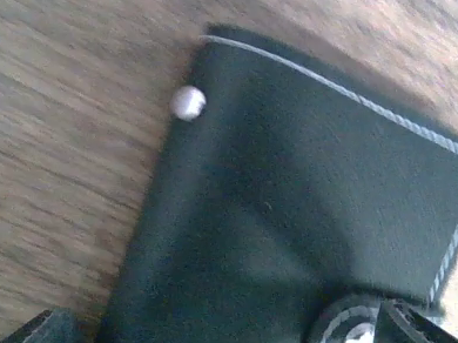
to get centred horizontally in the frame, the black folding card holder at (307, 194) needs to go left.
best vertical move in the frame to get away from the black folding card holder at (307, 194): down
